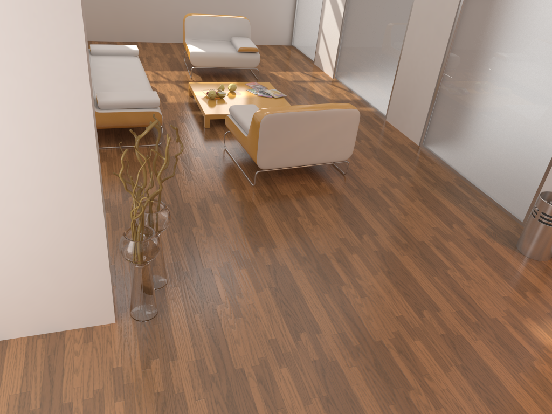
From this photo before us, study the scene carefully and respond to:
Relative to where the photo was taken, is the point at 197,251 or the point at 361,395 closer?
the point at 361,395

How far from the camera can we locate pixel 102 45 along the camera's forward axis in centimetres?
558

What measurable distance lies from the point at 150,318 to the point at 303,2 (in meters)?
6.45

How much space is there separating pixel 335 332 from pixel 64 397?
140cm

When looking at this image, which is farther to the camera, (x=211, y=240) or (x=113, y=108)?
(x=113, y=108)

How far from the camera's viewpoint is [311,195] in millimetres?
3953

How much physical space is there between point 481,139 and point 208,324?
9.79 feet

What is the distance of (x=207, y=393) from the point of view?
89.3 inches

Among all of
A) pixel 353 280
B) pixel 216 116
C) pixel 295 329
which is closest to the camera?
pixel 295 329

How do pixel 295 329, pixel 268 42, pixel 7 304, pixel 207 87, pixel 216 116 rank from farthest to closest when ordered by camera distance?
pixel 268 42
pixel 207 87
pixel 216 116
pixel 295 329
pixel 7 304

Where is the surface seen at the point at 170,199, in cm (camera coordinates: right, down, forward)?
(-82, -6, 368)

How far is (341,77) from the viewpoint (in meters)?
6.64

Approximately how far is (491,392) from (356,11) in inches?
198

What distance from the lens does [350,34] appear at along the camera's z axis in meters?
6.29

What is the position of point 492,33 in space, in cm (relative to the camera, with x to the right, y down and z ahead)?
(182, -146, 401)

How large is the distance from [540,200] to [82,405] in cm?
312

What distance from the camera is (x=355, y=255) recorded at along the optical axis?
130 inches

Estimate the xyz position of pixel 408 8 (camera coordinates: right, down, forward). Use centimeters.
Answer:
(141, -210, 506)

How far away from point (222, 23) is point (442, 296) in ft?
16.3

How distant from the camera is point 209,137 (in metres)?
4.72

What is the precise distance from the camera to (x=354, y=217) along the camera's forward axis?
12.3ft

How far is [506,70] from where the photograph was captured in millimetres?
3905

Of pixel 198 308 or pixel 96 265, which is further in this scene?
pixel 198 308
